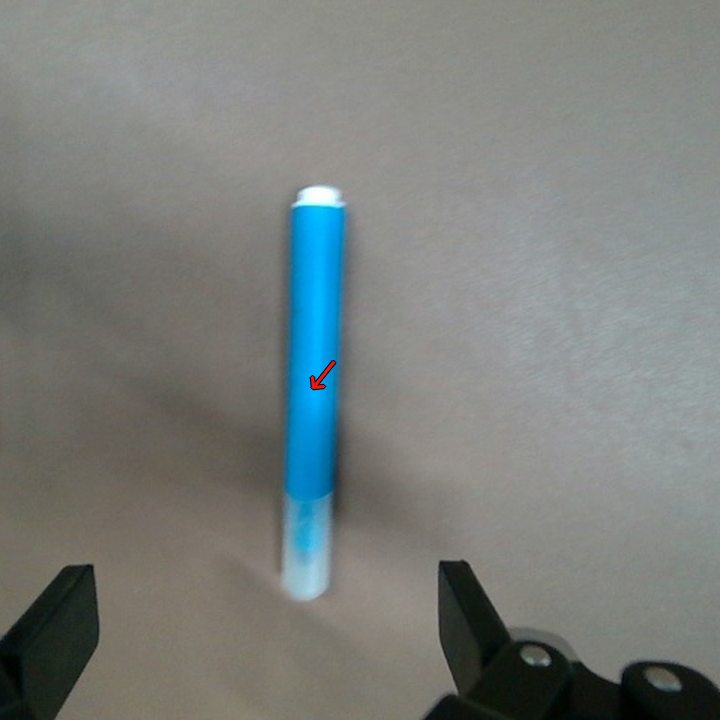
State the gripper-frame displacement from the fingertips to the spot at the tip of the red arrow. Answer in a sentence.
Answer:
Head 1.3cm right, 5.0cm up and 2.3cm forward.
